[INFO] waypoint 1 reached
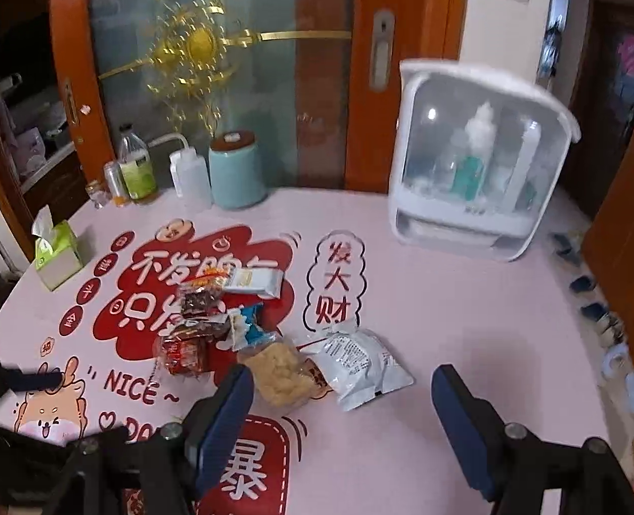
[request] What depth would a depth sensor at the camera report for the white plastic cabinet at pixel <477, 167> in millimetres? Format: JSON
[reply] {"estimate_mm": 402}
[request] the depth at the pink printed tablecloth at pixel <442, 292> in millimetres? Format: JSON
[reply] {"estimate_mm": 427}
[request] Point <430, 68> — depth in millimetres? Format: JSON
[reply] {"estimate_mm": 333}
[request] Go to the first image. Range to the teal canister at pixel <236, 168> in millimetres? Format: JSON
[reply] {"estimate_mm": 539}
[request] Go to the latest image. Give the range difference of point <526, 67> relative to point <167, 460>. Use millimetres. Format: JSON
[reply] {"estimate_mm": 328}
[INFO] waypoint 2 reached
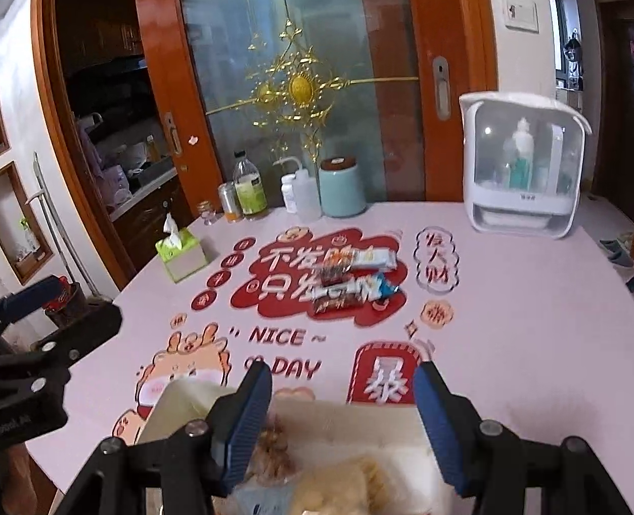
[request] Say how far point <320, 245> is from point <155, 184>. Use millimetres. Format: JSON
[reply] {"estimate_mm": 1424}
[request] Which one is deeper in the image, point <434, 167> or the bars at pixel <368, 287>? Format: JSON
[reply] {"estimate": "point <434, 167>"}
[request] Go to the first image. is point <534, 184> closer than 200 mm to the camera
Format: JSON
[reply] {"estimate": false}
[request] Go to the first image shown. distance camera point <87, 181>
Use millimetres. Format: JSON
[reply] {"estimate_mm": 726}
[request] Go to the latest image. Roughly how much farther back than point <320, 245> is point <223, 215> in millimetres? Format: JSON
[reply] {"estimate_mm": 270}
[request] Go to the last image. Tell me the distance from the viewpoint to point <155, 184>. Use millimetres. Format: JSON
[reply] {"estimate_mm": 1624}
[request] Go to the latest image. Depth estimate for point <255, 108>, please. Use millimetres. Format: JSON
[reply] {"estimate_mm": 776}
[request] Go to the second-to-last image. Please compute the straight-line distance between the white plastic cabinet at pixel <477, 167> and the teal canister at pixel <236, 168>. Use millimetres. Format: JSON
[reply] {"estimate_mm": 407}
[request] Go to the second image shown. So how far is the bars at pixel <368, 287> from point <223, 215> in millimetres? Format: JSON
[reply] {"estimate_mm": 610}
